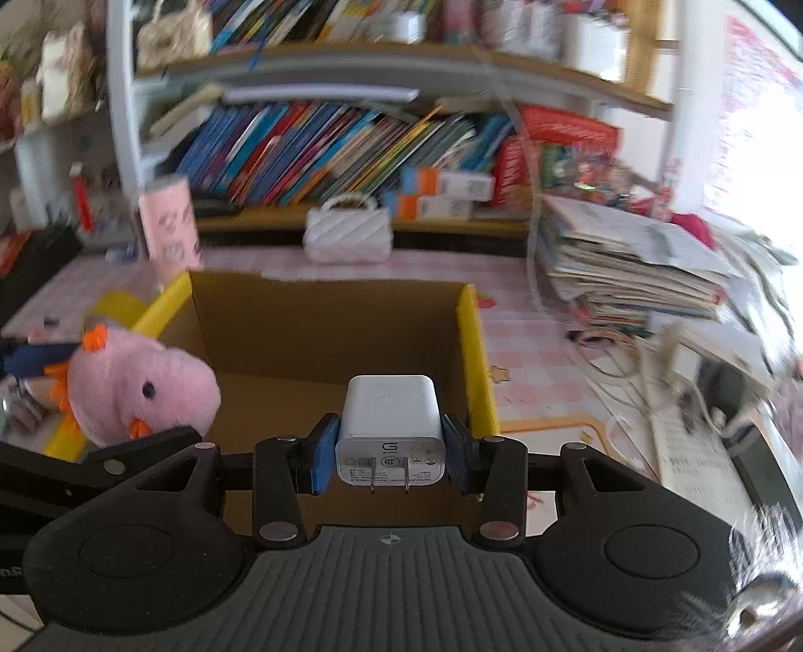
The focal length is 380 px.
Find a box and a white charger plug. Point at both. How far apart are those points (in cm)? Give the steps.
Box: pixel (475, 351), depth ~ 22.4 cm
White charger plug: pixel (389, 427), depth ~ 12.1 cm
Offset in the image plane ~ 5.6 cm
Depth offset = 22.4 - 12.1 = 10.3 cm
Straight-line distance = sqrt(offset in the image plane**2 + depth offset**2) = sqrt(5.6**2 + 10.3**2) = 11.7 cm
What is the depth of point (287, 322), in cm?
31.4
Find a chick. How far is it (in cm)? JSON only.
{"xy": [136, 386], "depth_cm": 12.3}
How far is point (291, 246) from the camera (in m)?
0.590
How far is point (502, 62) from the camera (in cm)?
42.5
